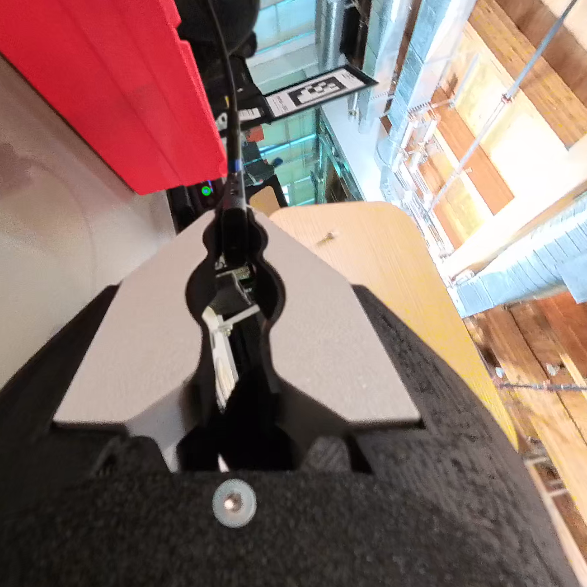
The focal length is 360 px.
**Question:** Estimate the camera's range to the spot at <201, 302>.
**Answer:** 105 millimeters

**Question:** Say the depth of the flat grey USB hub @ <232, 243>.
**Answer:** 125 millimeters

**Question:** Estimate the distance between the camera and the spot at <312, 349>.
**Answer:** 80 millimeters

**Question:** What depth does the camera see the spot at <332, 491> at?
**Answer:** 56 millimeters

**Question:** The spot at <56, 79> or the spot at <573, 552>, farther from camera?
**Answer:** the spot at <573, 552>

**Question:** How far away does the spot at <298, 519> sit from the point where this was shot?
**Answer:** 52 millimeters

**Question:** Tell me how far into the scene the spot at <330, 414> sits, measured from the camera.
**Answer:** 69 millimeters

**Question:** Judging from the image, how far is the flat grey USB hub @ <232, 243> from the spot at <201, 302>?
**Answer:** 29 millimeters

